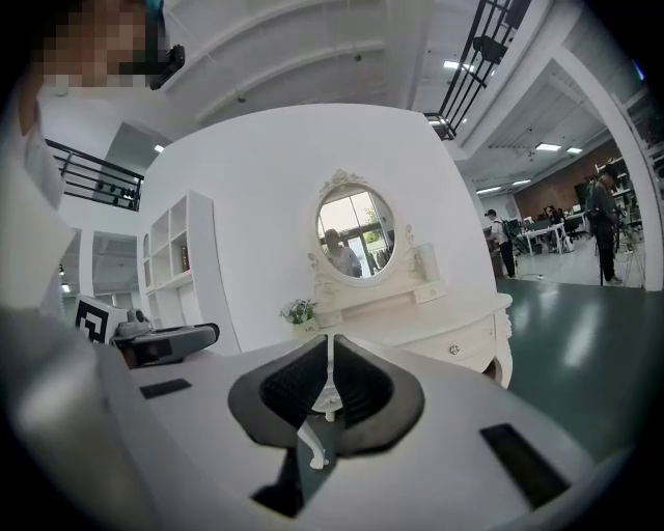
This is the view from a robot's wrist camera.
Q: Can you tell how far the spot at (305,230) is from the camera? Answer in centimetres. Tell me briefly.
A: Looking through the camera, the spot at (305,230) is about 92.3 cm away.
Q: Can you tell how far the spot at (452,351) is from the camera? Answer in centimetres. Tell me briefly.
A: Looking through the camera, the spot at (452,351) is about 40.5 cm away.
Q: Can you tell how far the spot at (273,332) is from the camera? Answer in centimetres. Tell me briefly.
A: Looking through the camera, the spot at (273,332) is about 95.8 cm away.
Q: Can you tell how far the spot at (414,289) is from the camera? Answer in centimetres. Tell me briefly.
A: Looking through the camera, the spot at (414,289) is about 70.9 cm away.
